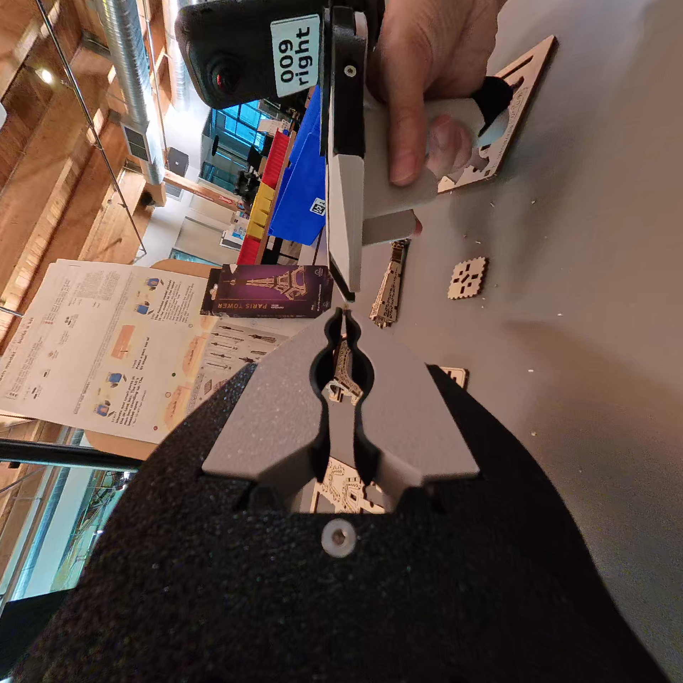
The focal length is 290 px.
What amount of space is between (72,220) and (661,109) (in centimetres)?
641.5

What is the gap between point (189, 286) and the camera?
1.694 ft

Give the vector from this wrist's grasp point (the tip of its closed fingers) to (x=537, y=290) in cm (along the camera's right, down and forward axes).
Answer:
(10.5, -1.3, 0.1)

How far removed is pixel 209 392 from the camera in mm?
439

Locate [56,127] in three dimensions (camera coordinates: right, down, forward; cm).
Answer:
(-350.2, -262.0, 351.5)

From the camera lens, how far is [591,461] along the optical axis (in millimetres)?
114

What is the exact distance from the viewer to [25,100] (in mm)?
3138

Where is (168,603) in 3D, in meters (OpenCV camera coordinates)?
(-0.026, 0.039, 0.043)

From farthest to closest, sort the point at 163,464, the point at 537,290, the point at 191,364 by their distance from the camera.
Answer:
the point at 191,364 → the point at 537,290 → the point at 163,464

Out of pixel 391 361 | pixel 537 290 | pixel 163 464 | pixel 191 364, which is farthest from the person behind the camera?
pixel 191 364

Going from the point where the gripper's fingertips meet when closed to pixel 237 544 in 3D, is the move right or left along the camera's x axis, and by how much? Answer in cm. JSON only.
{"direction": "left", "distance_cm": 1.8}

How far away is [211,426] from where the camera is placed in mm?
75

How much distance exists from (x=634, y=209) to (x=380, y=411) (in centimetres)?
14.6

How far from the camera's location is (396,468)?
6.7 centimetres

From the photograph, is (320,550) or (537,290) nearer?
(320,550)

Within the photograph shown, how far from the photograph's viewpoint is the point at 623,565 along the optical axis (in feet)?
0.324

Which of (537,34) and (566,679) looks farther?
(537,34)

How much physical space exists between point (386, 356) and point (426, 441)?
0.036 meters

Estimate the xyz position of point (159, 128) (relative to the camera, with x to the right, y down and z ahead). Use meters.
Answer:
(-3.011, -3.531, 4.752)

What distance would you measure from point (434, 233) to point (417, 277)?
0.133 feet

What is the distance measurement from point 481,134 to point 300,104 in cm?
387.9

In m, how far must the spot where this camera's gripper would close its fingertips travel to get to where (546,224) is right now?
0.124

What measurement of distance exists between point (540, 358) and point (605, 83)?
0.149 meters

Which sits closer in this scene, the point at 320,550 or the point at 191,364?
the point at 320,550

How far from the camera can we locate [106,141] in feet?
15.200

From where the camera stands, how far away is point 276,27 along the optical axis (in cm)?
16.3

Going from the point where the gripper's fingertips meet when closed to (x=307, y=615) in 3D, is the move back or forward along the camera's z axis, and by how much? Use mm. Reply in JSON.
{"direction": "back", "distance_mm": 111}
